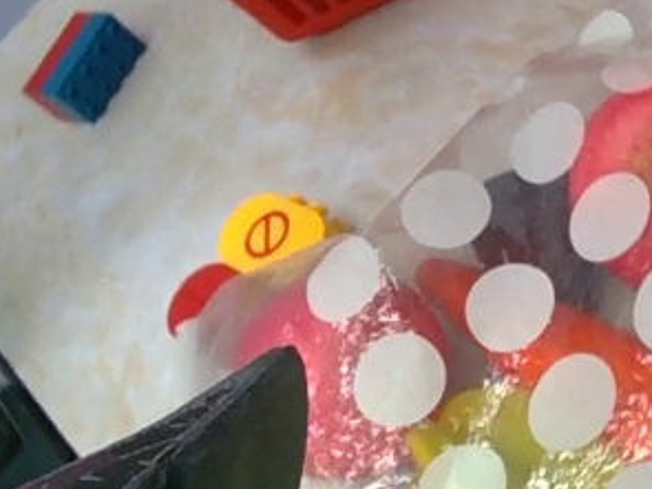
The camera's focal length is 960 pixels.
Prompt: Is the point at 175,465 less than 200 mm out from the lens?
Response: Yes

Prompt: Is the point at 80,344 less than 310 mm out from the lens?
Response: No

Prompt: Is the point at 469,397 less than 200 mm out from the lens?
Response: No

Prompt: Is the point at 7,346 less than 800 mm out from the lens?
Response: Yes

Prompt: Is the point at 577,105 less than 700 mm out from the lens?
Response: Yes

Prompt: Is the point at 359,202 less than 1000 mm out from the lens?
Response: Yes

